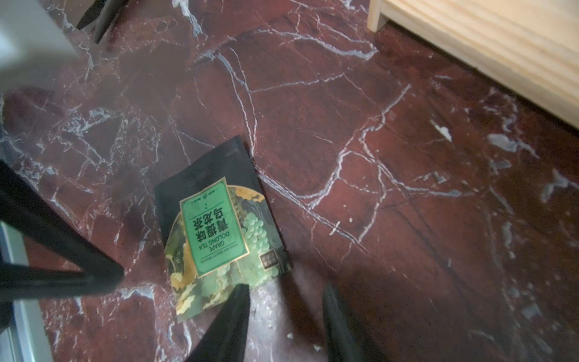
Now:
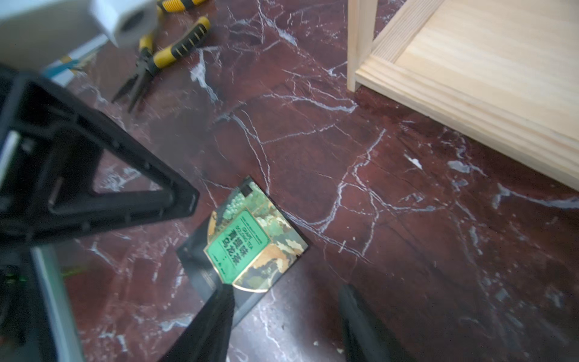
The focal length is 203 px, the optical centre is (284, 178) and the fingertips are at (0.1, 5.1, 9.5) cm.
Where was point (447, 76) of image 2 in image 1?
[516, 8]
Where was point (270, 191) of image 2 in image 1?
[254, 152]
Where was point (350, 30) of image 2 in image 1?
out of view
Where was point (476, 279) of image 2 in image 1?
[500, 288]
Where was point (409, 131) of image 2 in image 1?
[441, 90]
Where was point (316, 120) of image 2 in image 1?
[321, 67]
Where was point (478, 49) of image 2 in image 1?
out of view
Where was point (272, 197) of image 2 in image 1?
[256, 160]
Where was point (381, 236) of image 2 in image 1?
[385, 221]
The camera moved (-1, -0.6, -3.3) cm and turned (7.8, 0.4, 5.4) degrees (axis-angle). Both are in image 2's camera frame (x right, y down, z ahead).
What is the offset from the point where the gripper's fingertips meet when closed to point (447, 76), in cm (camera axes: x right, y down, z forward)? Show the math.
Same point in image 1: (516, 8)
Lens distortion: small
With the camera's turn undone = (516, 8) rotated by (-7.8, -0.4, -5.4) degrees = (476, 33)
Parallax in y = 33 - 76 = -43 px
Pixels from centre = 33 - 178 = -145 px
Depth = (focal length * move down - pixels from centre * move ahead) / parallax = (203 * (-0.6) - (-145) * (-3.3)) / (-43) = (-121.8 - 478.5) / (-43) = -600.3 / (-43) = 14.0 cm
Right of the camera ~ 11.3 cm
Down from the camera ~ -6.6 cm
Offset = (right, down, depth) - fingertips = (11.3, -6.6, 14.0) - (0.1, 5.1, 9.5) = (11.2, -11.7, 4.5) cm
Between the fingers? no
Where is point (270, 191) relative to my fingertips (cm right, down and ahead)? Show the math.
Same point in image 1: (254, 152)
Lens distortion: small
With the camera's turn undone = (254, 152) rotated by (-7.8, -0.4, -5.4) degrees = (252, 183)
Parallax in x = 252 - 270 = -18 px
Pixels from centre = 252 - 284 = -32 px
Depth = (focal length * move right - pixels from centre * move ahead) / parallax = (203 * (-1) - (-32) * (-3.3)) / (-18) = (-203 - 105.6) / (-18) = -308.6 / (-18) = 17.1 cm
Right of the camera = (x - centre x) * depth / focal length = (270 - 284) * 17.1 / 203 = -1.2 cm
Down from the camera = (y - centre y) * depth / focal length = (191 - 178) * 17.1 / 203 = 1.1 cm
Offset = (right, down, depth) - fingertips = (-1.2, 1.1, 17.1) - (0.1, 5.1, 9.5) = (-1.3, -4.0, 7.6) cm
Between the fingers? no
